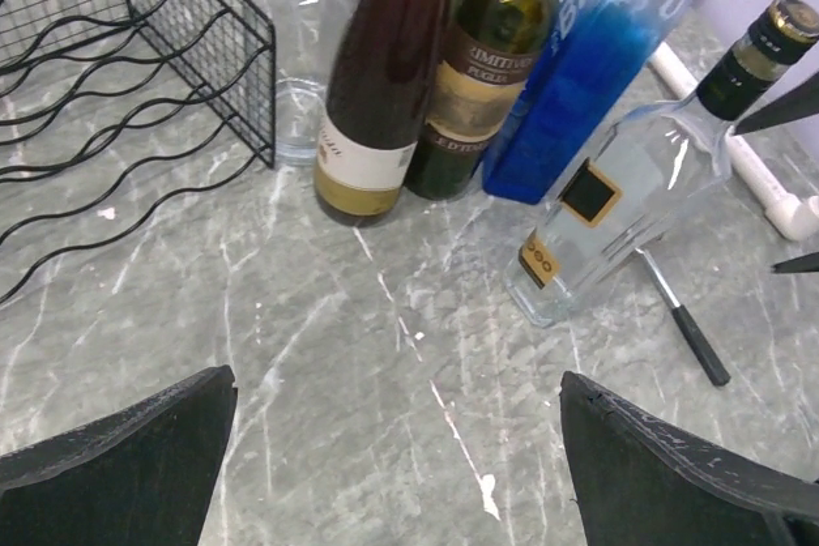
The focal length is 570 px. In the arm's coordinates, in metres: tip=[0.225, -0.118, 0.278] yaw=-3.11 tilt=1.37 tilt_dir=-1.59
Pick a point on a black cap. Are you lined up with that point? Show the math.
Black cap: pixel (788, 29)
Where the gripper would land if lowered straight down: (307, 519)
Gap right in the picture ≈ 0.174 m
Gap up in the picture ≈ 0.184 m
Picture right, in the arm's axes = (cos(yaw), sin(yaw)) = (cos(-3.11), sin(-3.11)) = (-1.000, -0.032)
Picture up, in the arm's axes = (-sin(yaw), cos(yaw)) = (0.032, -1.000)
Move = gap right · picture right + gap up · picture up = 0.174 · (-1.000, -0.032) + 0.184 · (0.032, -1.000) = (-0.168, -0.190) m
Target = tip + move = (0.225, -0.118) + (-0.168, -0.190) = (0.057, -0.308) m
Length of the move = √((-0.168)² + (-0.190)²) = 0.254 m
Lined up (within 0.02 m)? 0.254 ≥ 0.02, so no
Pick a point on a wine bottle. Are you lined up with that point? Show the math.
Wine bottle: pixel (495, 38)
Where the gripper would land if lowered straight down: (307, 519)
Gap right in the picture ≈ 0.076 m
Gap up in the picture ≈ 0.275 m
Picture right, in the arm's axes = (cos(yaw), sin(yaw)) = (cos(-3.11), sin(-3.11)) = (-1.000, -0.032)
Picture up, in the arm's axes = (-sin(yaw), cos(yaw)) = (0.032, -1.000)
Move = gap right · picture right + gap up · picture up = 0.076 · (-1.000, -0.032) + 0.275 · (0.032, -1.000) = (-0.067, -0.277) m
Target = tip + move = (0.225, -0.118) + (-0.067, -0.277) = (0.158, -0.395) m
Length of the move = √((-0.067)² + (-0.277)²) = 0.285 m
Lined up (within 0.02 m)? 0.285 ≥ 0.02, so no
